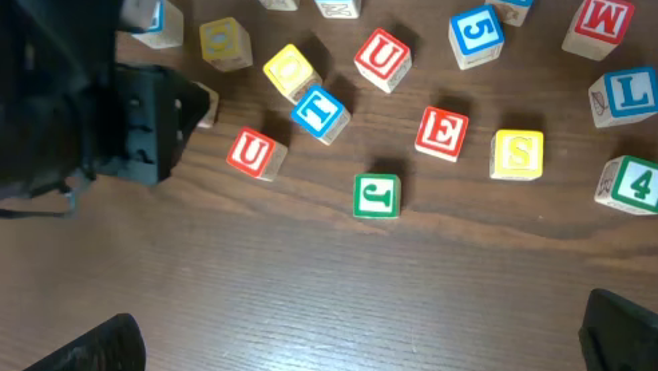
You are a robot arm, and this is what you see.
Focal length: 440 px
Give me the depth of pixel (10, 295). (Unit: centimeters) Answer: 40.4
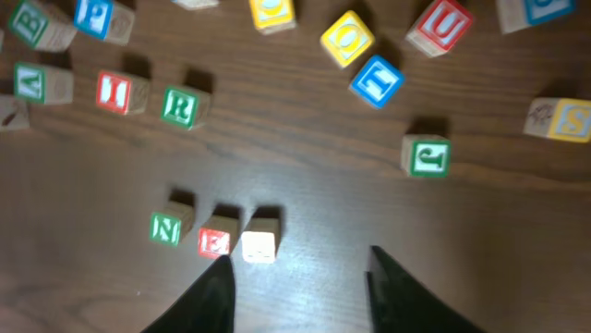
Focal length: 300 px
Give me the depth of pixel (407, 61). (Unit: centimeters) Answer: 25.3
